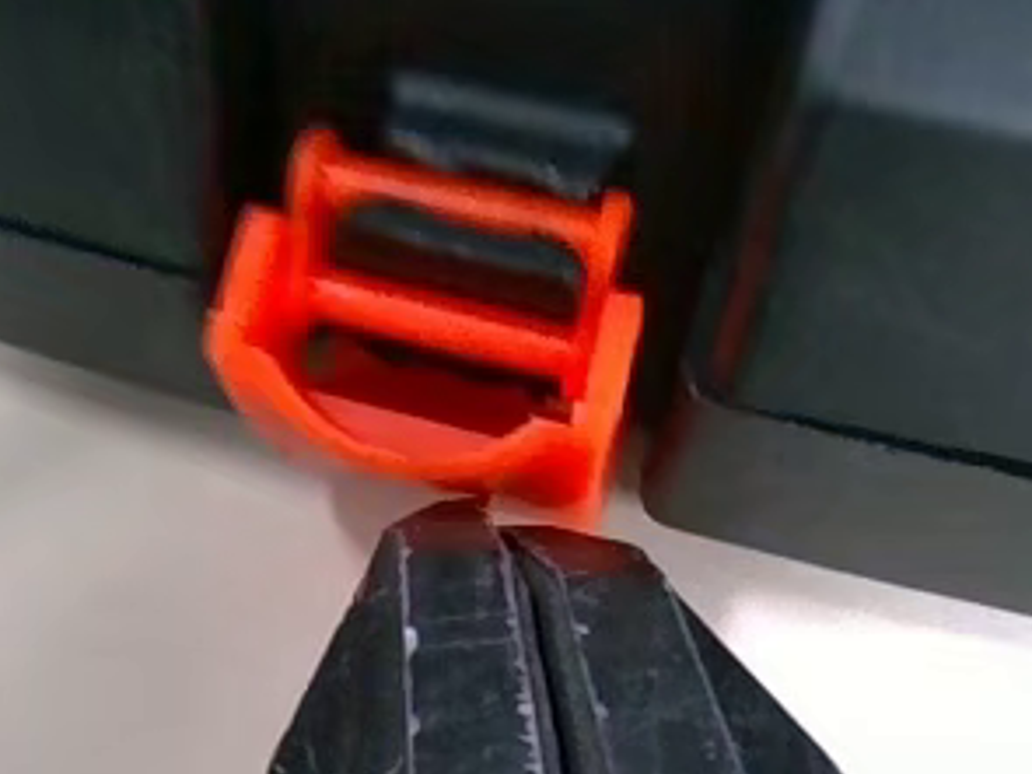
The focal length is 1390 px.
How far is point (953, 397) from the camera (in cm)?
8.2
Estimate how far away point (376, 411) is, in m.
0.092
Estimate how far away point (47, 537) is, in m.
0.123
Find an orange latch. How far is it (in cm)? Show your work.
Position in the image: (432, 379)
Endpoints: (226, 276), (630, 361)
Size in the image = sqrt((630 - 226)^2 + (361 - 276)^2) = 413 px
Physical size: about 2.5 cm
Depth = focal length * physical size / size in the image = 1390 * 2.5 / 413 = 8.4 cm
